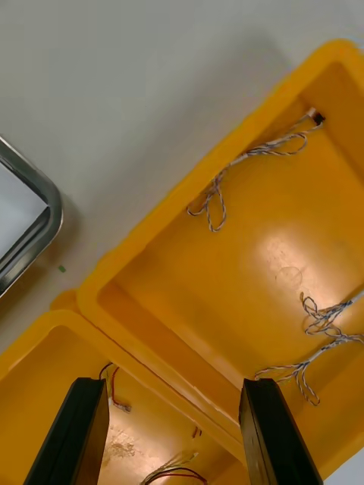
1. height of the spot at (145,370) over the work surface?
Around 66 mm
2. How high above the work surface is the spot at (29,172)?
Around 19 mm
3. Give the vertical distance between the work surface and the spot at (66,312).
Around 66 mm
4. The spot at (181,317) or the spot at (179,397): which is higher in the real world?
The spot at (179,397)
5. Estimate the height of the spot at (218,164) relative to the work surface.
Around 66 mm
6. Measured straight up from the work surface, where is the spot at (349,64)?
Around 65 mm
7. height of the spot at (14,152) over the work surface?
Around 18 mm
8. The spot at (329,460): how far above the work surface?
Around 63 mm
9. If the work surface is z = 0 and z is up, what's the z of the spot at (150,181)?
Around 0 mm
